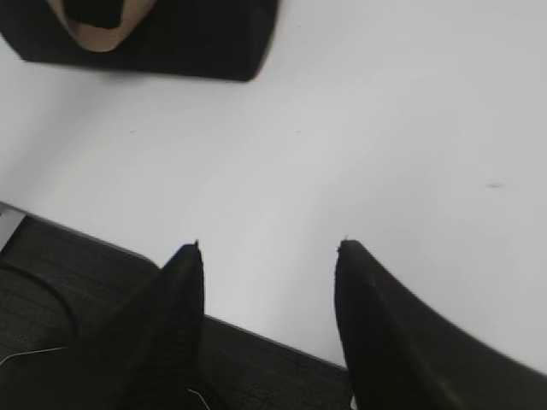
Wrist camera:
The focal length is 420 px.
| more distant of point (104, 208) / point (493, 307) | point (104, 208) |
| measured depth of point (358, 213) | 338 mm |
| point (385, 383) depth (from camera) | 80 mm |
